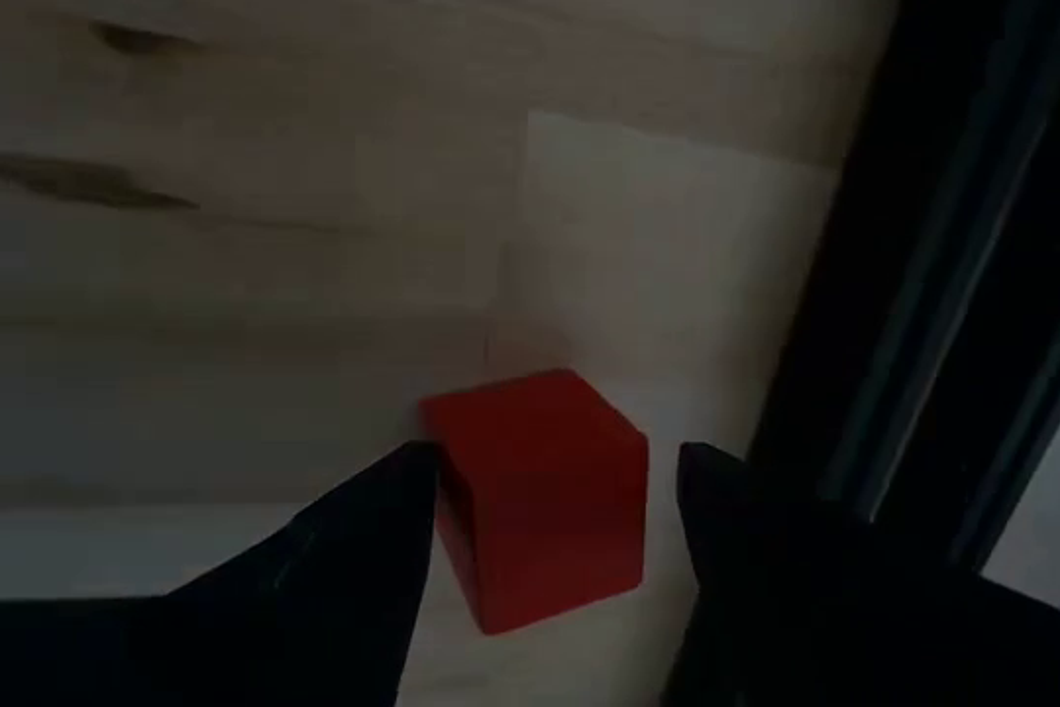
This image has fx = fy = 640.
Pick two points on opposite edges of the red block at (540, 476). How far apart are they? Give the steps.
Real size ≈ 4.1 cm
Endpoints: (520, 380), (568, 607)
Apparent size = √((568 − 520)² + (607 − 380)²) = 232 px
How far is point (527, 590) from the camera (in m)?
0.10
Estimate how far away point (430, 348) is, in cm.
11.6
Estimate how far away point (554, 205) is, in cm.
11.4
